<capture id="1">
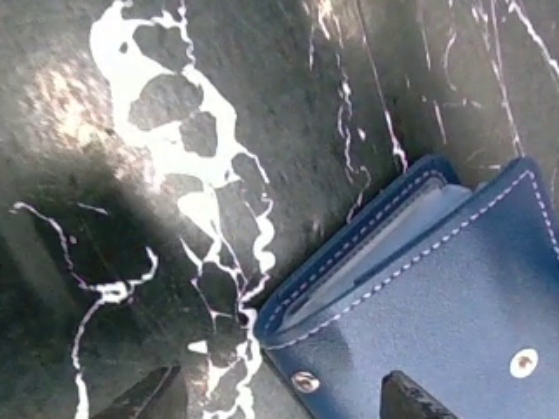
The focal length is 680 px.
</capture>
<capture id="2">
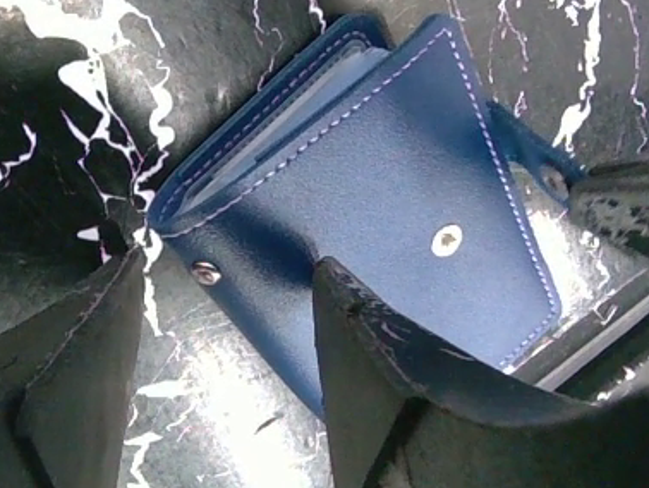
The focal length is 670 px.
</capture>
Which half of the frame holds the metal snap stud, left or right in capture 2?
Left

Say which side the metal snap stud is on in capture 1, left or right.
Right

